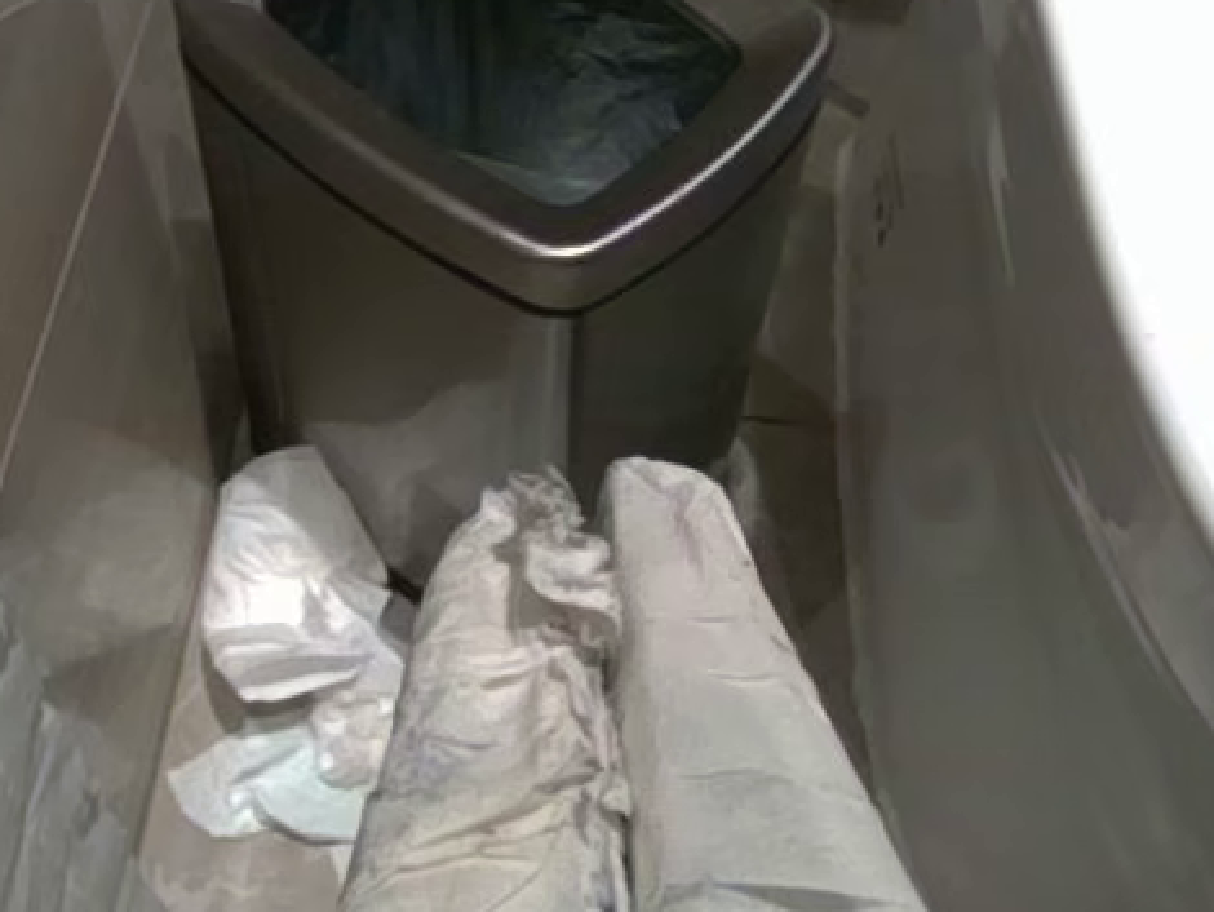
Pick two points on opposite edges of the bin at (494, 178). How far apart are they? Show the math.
Real span ≈ 24.2 cm
Edges: (217, 229), (811, 120)
Span in the image = √((811 − 217)² + (229 − 120)²) = 604 px
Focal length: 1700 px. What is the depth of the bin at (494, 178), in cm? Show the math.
Distance = focal length × real span / span in the image = 1700 × 24.2 / 604 = 68.1 cm
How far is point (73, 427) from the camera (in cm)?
63.3
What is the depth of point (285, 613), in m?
0.819
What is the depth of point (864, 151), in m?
0.912
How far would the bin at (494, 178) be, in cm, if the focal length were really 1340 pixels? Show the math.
Distance = focal length × real span / span in the image = 1340 × 24.2 / 604 = 53.7 cm
